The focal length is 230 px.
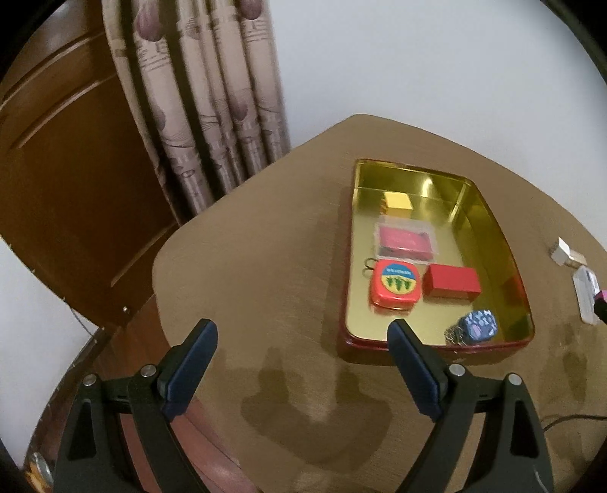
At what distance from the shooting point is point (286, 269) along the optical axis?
240 mm

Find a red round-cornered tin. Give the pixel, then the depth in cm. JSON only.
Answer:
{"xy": [397, 284], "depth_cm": 19.6}

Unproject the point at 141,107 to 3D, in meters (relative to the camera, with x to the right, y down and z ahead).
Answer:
(-0.439, -0.406, 0.421)

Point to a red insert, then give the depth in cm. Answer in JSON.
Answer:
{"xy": [406, 241], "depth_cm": 23.3}

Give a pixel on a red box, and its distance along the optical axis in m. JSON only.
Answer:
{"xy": [451, 283], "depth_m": 0.192}

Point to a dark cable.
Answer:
[574, 416]

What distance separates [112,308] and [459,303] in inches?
41.15

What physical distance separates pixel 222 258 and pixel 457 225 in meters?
0.301

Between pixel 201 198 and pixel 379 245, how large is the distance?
2.039ft

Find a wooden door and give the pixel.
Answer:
[68, 175]

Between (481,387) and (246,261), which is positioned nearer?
(481,387)

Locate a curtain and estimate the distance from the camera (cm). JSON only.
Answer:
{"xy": [205, 102], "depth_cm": 50.1}

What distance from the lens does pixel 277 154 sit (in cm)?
78.2

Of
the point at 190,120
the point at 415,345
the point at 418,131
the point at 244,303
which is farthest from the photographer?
the point at 190,120

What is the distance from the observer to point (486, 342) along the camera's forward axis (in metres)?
0.151

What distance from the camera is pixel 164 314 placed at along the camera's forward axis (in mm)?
214

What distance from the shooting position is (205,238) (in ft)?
0.906

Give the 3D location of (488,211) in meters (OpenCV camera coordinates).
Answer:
(0.222, -0.054, 0.212)

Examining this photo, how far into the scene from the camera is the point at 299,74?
555mm

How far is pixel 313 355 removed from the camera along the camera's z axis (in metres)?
0.184

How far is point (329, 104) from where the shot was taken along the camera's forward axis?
22.89 inches

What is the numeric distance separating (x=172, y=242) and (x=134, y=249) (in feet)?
1.974

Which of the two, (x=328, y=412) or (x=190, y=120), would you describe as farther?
(x=190, y=120)
